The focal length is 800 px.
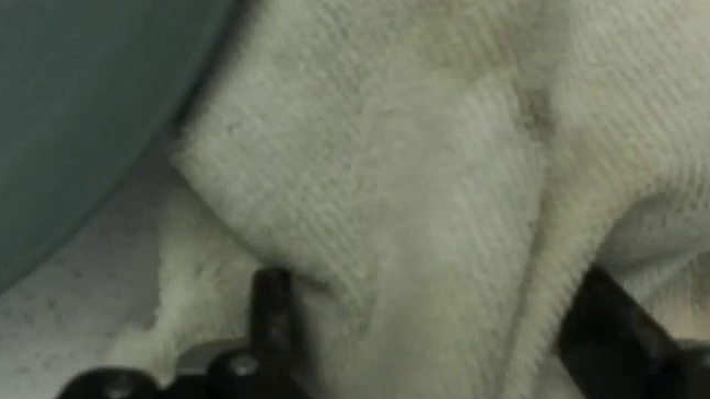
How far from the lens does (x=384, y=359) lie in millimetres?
147

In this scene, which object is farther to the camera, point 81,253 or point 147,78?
point 81,253

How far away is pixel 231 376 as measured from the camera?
11.8cm

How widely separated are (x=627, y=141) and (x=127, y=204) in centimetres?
10.0

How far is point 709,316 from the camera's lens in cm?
19.4

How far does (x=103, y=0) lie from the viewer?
14.1cm

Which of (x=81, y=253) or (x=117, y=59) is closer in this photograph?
(x=117, y=59)

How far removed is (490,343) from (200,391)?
0.053m

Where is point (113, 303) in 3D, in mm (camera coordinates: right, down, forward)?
(-55, 23, 177)

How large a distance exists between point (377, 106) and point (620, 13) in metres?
0.051

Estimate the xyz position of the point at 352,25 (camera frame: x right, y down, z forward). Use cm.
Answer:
(-0.1, -3.0, 13.7)

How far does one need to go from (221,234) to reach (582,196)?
2.68 inches

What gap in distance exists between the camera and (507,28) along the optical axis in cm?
14.7

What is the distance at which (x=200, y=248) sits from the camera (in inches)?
6.13

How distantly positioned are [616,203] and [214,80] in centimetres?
7.6

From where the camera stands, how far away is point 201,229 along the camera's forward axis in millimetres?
155

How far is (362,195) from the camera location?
0.470 feet

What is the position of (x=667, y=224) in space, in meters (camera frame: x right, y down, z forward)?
(0.059, 0.005, 0.159)

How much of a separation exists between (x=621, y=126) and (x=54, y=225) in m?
0.105

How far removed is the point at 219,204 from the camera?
0.143 metres
